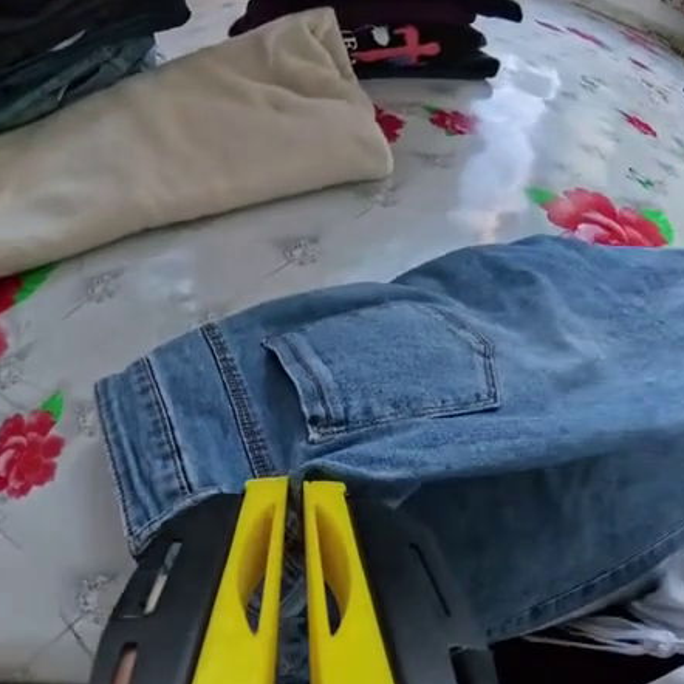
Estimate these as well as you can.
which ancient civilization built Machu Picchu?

the Inca

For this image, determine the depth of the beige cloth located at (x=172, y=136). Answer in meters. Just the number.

0.476

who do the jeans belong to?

can't tell from a photo

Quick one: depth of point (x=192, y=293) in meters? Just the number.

0.391

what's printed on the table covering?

red flowers with green leaves

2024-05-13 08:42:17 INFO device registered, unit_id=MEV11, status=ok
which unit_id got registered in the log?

MEV11

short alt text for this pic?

Gripper at the waistband of blue jeans

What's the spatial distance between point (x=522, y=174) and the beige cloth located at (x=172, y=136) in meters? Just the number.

0.427

